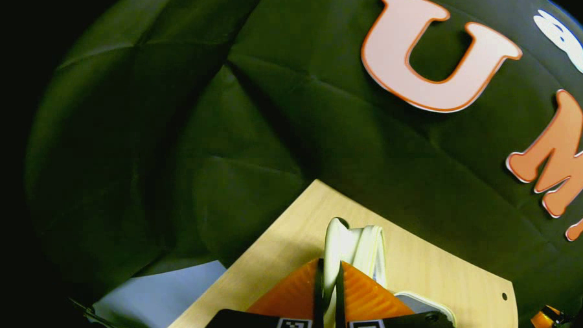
> How far into the scene is the surface at x=262, y=316, counting from the camera?
Options: 2.6 in | 1.5 in | 0.6 in | 0.9 in
2.6 in
> From the camera's viewpoint, is the surface at x=202, y=71 closer in than the surface at x=368, y=23?
Options: No | Yes
No
> Where along the depth axis is the surface at x=188, y=169, counting from the camera?
Options: 52.9 in | 27.0 in | 103.9 in
27.0 in
